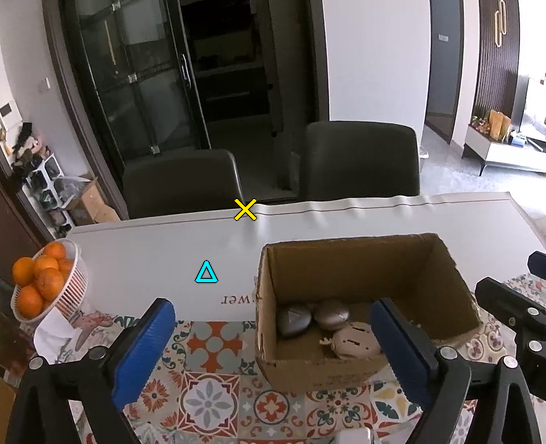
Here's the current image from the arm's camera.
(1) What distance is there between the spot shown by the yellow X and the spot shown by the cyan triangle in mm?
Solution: 193 millimeters
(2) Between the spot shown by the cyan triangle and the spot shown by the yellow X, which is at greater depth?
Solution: the spot shown by the yellow X
